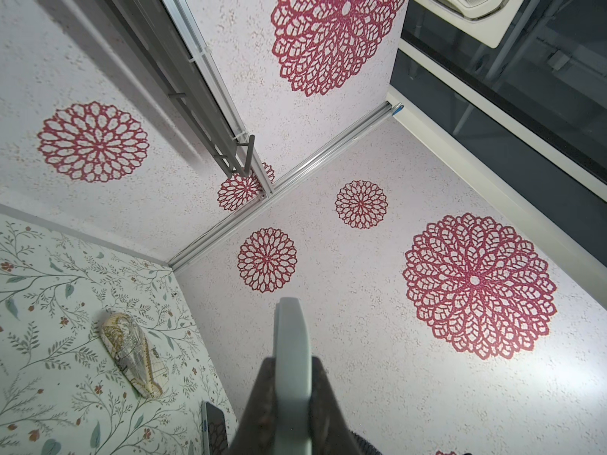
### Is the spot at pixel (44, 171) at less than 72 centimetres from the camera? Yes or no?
Yes

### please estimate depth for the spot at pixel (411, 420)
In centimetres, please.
66.8

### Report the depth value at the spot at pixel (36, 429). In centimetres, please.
28.0

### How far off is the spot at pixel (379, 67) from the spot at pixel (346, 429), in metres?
0.879

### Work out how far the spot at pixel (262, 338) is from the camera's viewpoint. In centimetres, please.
77.9

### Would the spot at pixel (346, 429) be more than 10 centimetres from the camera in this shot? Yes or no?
No

